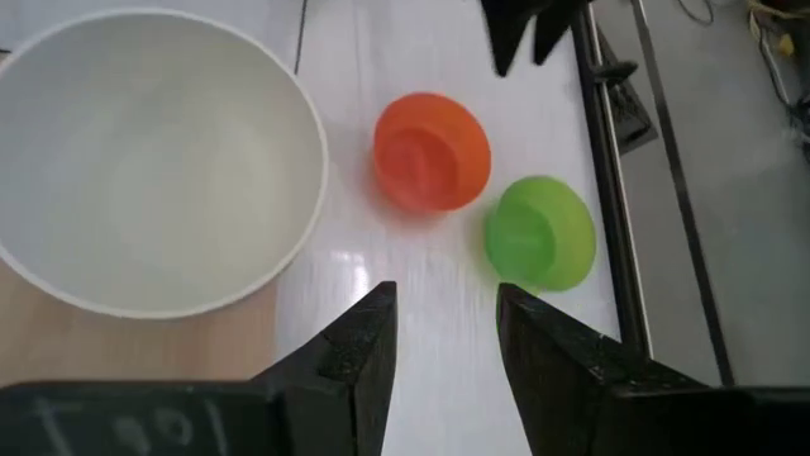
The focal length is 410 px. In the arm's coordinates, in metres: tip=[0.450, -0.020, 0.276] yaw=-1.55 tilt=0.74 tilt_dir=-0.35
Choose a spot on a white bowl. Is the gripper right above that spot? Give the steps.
White bowl: at (165, 143)
Where the gripper would land: (321, 345)
Offset right in the image ≈ -0.119 m
Offset up in the image ≈ 0.112 m
Image right, in the arm's axes = (cos(yaw), sin(yaw)) = (cos(-1.55), sin(-1.55)) = (0.021, -1.000)
Image up, in the arm's axes = (-sin(yaw), cos(yaw)) = (1.000, 0.021)
Move = offset right × image right + offset up × image up = -0.119 × (0.021, -1.000) + 0.112 × (1.000, 0.021) = (0.110, 0.121) m
New position = tip + move = (0.450, -0.020) + (0.110, 0.121) = (0.560, 0.101) m
Length of the move = √(0.110² + 0.121²) = 0.164 m
Lined up (within 0.02 m)? 0.164 ≥ 0.02, so no
